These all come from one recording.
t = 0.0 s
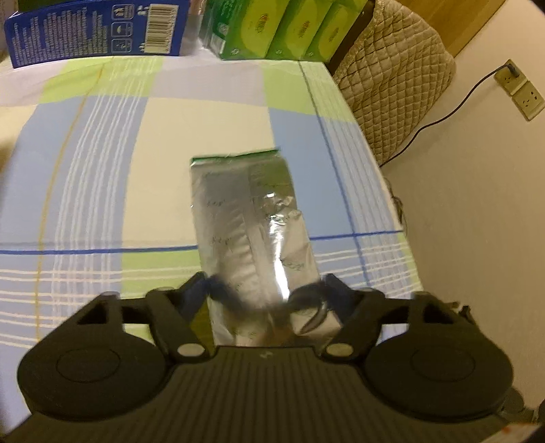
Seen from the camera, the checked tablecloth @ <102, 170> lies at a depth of 0.19m.
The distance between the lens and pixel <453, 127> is 0.58m.
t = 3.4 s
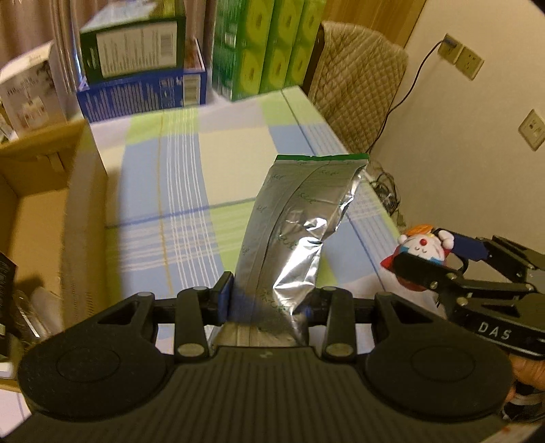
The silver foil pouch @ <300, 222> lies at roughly 0.12m from the camera.
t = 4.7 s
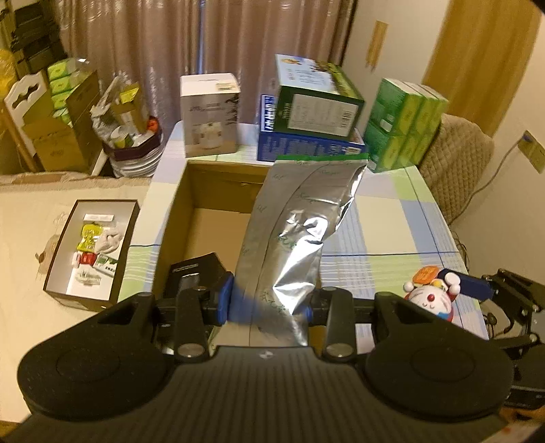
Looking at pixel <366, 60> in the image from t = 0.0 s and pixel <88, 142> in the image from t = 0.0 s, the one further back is pixel <366, 60> in the image from t = 0.0 s.
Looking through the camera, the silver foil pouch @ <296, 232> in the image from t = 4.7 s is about 0.12m away.
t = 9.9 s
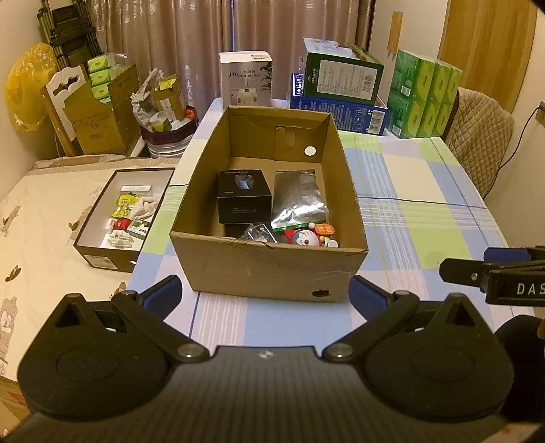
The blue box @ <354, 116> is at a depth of 0.64m.
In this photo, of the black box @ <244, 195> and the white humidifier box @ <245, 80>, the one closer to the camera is the black box.
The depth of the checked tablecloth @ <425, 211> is 0.48m.
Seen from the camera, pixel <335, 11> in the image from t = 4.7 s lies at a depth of 1.02m.
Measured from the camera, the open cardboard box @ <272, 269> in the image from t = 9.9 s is 0.28m away.
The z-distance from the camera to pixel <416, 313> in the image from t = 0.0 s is 0.07m.
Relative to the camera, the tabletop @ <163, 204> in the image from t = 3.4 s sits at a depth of 0.37m.
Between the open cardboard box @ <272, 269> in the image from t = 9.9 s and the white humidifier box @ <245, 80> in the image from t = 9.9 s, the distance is 0.52m.
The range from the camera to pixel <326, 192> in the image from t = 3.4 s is 0.13m.
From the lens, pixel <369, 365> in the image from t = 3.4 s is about 0.05m away.
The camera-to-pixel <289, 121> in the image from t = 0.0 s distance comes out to 0.30m.
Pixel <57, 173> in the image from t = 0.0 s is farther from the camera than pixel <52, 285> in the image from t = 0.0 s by 0.03m.
